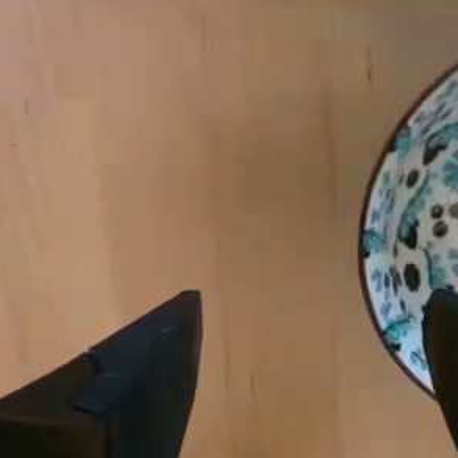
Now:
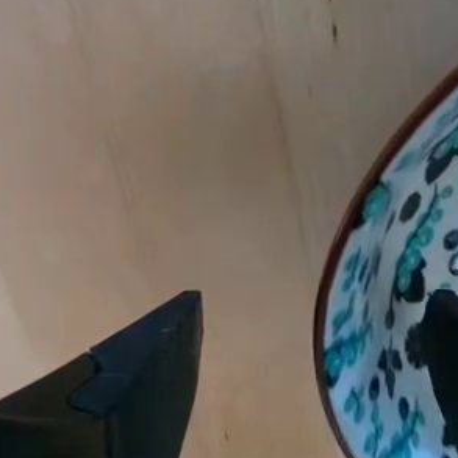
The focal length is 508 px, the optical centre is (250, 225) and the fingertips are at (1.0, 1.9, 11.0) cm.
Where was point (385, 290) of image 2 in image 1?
[393, 234]
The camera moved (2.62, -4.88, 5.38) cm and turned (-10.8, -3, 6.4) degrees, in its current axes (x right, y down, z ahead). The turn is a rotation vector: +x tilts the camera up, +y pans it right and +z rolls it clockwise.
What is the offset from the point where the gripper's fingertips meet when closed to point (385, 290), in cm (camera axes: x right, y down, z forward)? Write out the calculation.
In image 1: (393, 234)
Lens distortion: small
Without the rotation = (393, 234) rotated by (10.8, 3, -6.4) degrees = (420, 119)
Parallax in y = 119 - 290 = -171 px
Pixels from centre = 119 - 225 = -106 px
Depth = (focal length * move down - pixels from centre * move ahead) / parallax = (508 * (-4.88) - (-106) * 5.38) / (-171) = (-2479.04 - (-570.28)) / (-171) = -1908.76 / (-171) = 11.2 cm
Right of the camera = (x - centre x) * depth / focal length = (385 - 250) * 11.2 / 508 = 3.0 cm
Down from the camera = (y - centre y) * depth / focal length = (290 - 225) * 11.2 / 508 = 1.4 cm
From the fingertips = (right, down, depth) - fingertips = (3.0, 1.4, 11.2) - (1.0, 1.9, 11.0) = (2.0, -0.5, 0.2) cm
Is that point where the fingertips would close? yes
